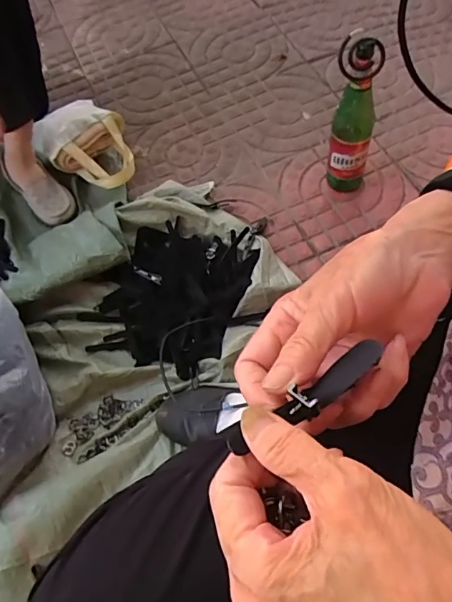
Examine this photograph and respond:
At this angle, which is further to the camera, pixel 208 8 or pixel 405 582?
pixel 208 8

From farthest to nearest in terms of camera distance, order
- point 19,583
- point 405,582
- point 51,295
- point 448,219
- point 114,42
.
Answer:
point 114,42
point 51,295
point 19,583
point 448,219
point 405,582

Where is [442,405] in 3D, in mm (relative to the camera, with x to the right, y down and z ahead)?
(132, 64, 281)

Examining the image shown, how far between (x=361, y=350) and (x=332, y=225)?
26.25 inches

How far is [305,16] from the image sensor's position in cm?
116.6

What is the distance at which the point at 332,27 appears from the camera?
3.725 ft

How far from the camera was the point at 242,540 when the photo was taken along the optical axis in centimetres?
18.2

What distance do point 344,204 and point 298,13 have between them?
2.015 feet

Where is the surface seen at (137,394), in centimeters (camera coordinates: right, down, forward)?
(-14.1, 14.9, 73.5)

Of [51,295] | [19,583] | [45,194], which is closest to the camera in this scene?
[19,583]

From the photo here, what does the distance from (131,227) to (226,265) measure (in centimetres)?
19.1

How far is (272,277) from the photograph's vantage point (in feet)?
2.61

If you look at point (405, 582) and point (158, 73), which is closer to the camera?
point (405, 582)

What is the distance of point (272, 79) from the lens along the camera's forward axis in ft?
3.47

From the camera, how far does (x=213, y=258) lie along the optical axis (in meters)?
0.82

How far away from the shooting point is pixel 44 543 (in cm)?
60.8

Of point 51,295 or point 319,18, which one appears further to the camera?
point 319,18

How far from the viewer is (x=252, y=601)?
6.59 inches

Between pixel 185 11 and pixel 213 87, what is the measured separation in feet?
0.95

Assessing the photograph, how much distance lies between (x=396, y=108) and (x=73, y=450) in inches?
36.47

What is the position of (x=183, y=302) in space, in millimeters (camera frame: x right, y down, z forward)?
(-72, 3, 776)

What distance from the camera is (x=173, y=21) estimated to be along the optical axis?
117.9 centimetres
